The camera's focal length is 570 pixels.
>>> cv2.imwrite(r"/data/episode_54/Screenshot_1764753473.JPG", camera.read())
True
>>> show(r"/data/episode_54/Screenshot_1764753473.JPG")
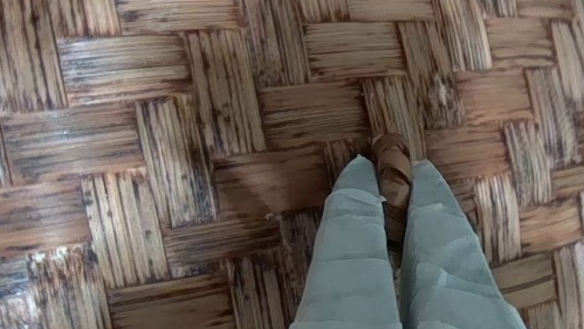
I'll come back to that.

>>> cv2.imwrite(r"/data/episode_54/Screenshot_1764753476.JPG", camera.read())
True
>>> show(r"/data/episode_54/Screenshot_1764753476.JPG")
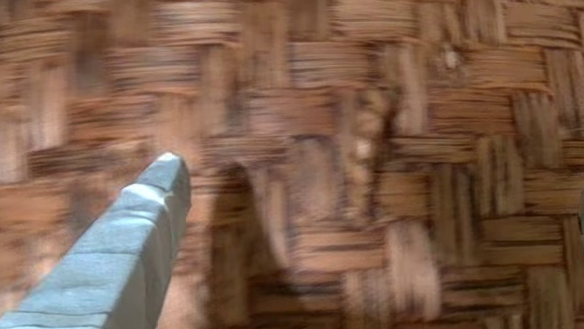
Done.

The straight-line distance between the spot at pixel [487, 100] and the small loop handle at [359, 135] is 1.5 inches.
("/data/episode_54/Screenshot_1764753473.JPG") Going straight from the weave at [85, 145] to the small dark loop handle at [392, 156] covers 2.6 inches.
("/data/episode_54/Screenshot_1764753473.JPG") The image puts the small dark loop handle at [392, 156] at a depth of 5.1 inches.
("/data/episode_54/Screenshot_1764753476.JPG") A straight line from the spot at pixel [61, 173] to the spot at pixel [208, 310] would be 2.2 inches long.
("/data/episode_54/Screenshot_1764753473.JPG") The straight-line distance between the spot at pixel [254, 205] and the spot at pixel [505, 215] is 2.6 inches.
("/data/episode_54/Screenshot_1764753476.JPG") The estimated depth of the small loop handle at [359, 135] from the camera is 6.2 inches.
